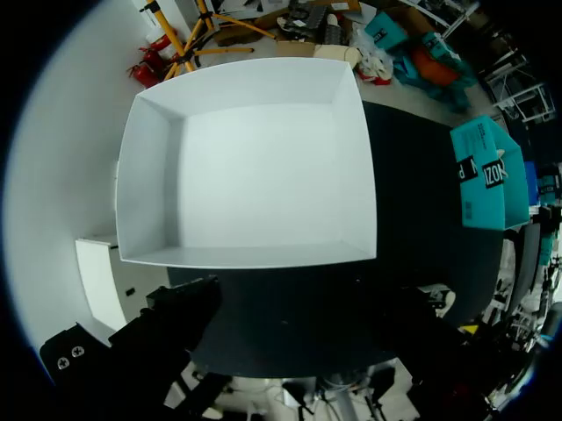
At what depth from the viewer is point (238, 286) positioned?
0.346m

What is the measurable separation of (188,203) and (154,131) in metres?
0.177

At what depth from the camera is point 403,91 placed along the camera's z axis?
43.17 inches

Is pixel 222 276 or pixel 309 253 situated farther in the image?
pixel 222 276

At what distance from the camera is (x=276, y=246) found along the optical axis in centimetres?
34.5

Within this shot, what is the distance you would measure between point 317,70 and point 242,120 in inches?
7.18

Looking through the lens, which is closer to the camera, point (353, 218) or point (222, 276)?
point (353, 218)

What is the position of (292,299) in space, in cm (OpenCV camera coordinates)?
(1.3, 16.9, 34.7)

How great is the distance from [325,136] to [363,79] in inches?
47.64

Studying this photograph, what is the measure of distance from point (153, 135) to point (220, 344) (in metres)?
0.491

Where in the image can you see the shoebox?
(487, 175)

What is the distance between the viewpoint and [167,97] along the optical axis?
24.4 cm

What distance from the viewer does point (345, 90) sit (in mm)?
243

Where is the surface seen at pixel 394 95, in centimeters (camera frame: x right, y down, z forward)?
(89.9, -100.1, 110.1)

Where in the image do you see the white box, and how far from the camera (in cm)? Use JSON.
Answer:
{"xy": [255, 158], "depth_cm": 34.1}

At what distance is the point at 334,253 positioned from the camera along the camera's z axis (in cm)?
25.7

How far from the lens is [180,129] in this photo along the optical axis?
1.110ft

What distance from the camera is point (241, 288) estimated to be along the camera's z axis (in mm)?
346

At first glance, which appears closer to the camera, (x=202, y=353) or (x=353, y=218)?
(x=353, y=218)
